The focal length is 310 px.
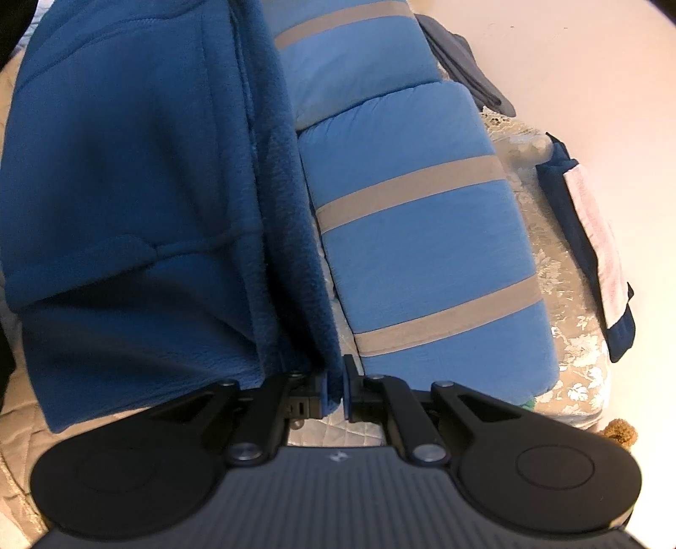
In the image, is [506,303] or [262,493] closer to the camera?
[262,493]

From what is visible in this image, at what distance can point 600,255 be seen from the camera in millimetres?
417

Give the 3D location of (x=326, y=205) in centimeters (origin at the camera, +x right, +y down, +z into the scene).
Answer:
(-1.6, -13.9, 52.0)

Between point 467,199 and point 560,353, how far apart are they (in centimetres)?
37.4

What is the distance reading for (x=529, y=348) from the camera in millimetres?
442

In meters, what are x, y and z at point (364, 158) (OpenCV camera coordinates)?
(0.047, -0.212, 0.487)

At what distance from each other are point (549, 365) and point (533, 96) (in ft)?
2.159

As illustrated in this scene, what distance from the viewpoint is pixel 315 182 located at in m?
0.526

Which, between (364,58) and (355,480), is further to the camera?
(364,58)

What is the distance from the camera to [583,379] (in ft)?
1.598

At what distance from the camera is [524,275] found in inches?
17.43

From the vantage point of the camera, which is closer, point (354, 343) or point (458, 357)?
point (458, 357)

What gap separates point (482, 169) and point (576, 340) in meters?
0.384

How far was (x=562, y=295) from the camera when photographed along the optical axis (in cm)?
49.7

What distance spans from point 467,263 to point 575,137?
532 mm

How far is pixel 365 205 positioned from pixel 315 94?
0.234 metres

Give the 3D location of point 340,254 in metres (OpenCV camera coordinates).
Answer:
(0.007, -0.055, 0.518)

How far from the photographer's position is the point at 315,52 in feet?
1.543

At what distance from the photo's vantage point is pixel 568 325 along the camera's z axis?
1.631ft

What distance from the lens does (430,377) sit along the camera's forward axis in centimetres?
48.3

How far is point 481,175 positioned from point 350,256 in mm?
253
